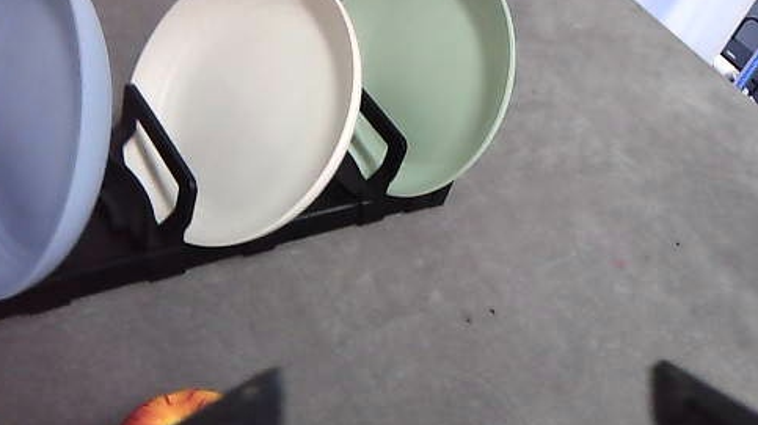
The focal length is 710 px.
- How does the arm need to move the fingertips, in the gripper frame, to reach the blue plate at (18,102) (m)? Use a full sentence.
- In the end effector's own frame, reaching the blue plate at (18,102) takes a move of 0.271 m left, 0.001 m up and 0.319 m forward.
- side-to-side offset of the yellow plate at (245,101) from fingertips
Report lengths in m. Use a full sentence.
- The lateral offset of the yellow plate at (245,101) from the gripper fingertips is 0.157 m left.
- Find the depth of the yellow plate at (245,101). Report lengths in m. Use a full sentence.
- Seen from the camera, the yellow plate at (245,101) lies at a depth of 0.504 m.
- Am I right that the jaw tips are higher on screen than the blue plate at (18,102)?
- No.
